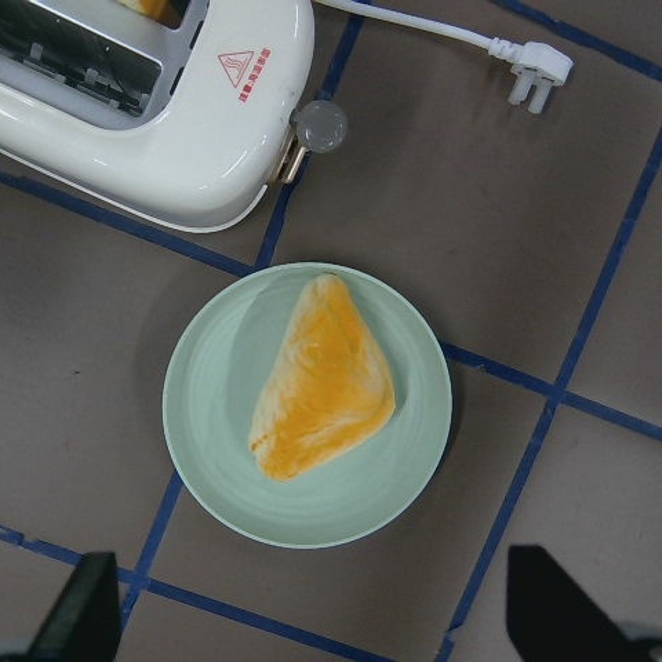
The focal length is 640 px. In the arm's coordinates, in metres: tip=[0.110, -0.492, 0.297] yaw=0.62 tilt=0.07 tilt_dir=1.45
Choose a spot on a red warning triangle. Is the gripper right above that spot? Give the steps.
Red warning triangle: at (235, 62)
Going straight down, the gripper lands at: (261, 402)
Gap right in the picture ≈ -0.014 m
Gap up in the picture ≈ 0.173 m
Picture right, in the arm's axes = (cos(yaw), sin(yaw)) = (cos(0.62), sin(0.62)) = (0.814, 0.581)
Picture up, in the arm's axes = (-sin(yaw), cos(yaw)) = (-0.581, 0.814)
Move = gap right * picture right + gap up * picture up = -0.014 * (0.814, 0.581) + 0.173 * (-0.581, 0.814) = (-0.112, 0.133) m
New position = tip + move = (0.110, -0.492) + (-0.112, 0.133) = (-0.002, -0.359) m
Length of the move = sqrt((-0.112)^2 + 0.133^2) = 0.174 m
Lined up (within 0.02 m)? 0.174 >= 0.02, so no
